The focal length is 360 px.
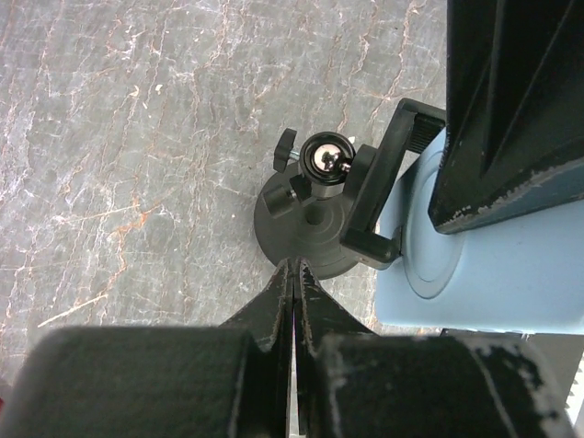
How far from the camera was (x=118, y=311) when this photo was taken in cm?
33.3

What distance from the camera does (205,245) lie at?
1.116ft

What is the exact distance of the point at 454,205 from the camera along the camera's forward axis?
103mm

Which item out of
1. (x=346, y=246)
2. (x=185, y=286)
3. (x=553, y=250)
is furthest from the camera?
(x=185, y=286)

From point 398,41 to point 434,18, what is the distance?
47mm

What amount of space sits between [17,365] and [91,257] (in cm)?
11.5

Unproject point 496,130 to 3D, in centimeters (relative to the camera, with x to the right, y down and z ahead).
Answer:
(4.8, -2.1, 8.3)

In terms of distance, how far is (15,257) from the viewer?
1.132ft

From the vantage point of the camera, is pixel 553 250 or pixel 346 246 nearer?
pixel 553 250

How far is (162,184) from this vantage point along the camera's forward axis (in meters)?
0.35

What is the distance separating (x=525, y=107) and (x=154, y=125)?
0.35 meters

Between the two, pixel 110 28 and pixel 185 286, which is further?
pixel 110 28

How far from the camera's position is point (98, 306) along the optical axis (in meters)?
0.34

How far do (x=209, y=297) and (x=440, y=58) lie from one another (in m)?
0.33

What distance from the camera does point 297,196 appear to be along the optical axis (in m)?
0.19

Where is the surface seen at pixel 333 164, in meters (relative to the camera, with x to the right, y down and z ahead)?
(0.019, -0.025, 0.164)

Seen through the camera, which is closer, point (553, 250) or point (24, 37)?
point (553, 250)

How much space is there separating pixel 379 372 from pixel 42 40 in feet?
1.59

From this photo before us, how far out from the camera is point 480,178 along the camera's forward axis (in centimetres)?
8.9

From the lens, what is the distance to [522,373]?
0.03 meters

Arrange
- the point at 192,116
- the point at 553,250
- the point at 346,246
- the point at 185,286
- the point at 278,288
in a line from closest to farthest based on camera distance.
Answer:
the point at 553,250
the point at 278,288
the point at 346,246
the point at 185,286
the point at 192,116

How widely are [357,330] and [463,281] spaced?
0.05 meters

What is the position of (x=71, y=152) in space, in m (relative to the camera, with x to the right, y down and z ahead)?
(-0.220, -0.067, 0.360)
